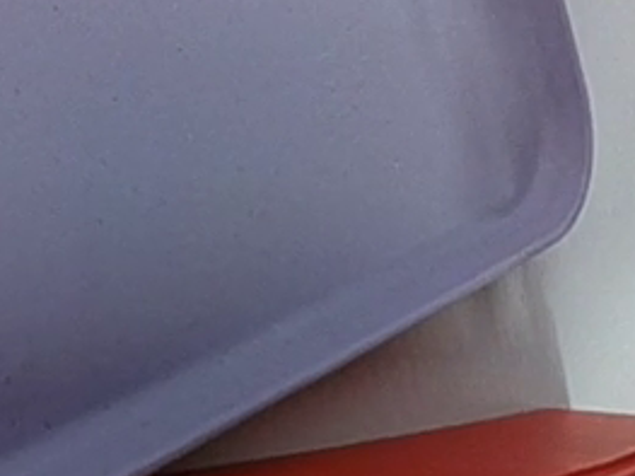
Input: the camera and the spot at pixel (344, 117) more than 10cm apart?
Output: yes
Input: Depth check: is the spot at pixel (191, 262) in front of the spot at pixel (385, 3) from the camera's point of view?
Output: yes
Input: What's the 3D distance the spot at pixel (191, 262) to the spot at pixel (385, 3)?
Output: 7.9cm
